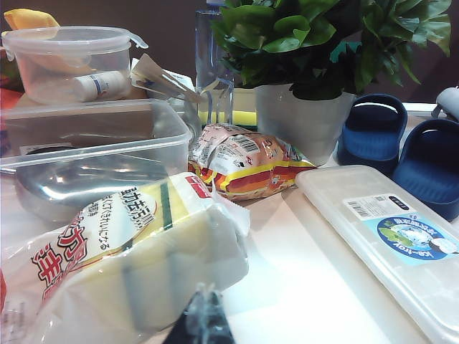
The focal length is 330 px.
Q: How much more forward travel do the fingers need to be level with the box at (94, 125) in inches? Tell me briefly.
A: 13.0 inches in the pointing direction.
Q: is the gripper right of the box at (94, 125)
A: yes
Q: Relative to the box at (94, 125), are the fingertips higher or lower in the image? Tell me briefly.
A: In the image, the fingertips appear lower than the box at (94, 125).
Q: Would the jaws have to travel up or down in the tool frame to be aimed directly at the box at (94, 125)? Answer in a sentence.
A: It's down in the gripper's frame.
